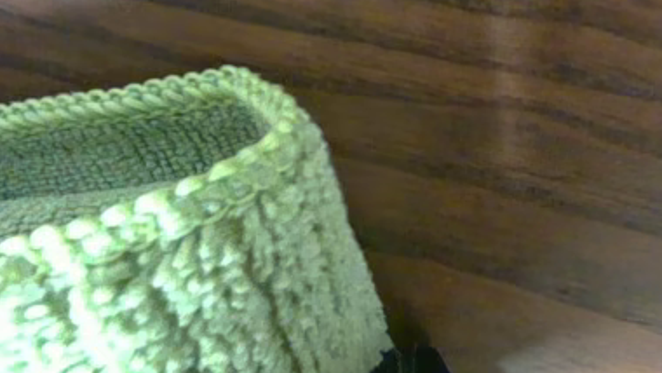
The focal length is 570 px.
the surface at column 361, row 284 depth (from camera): 8 centimeters.
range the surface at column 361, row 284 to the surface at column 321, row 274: 1 centimeter.
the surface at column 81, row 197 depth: 9 centimeters.
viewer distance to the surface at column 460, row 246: 8 centimeters.
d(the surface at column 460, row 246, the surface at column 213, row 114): 4 centimeters.
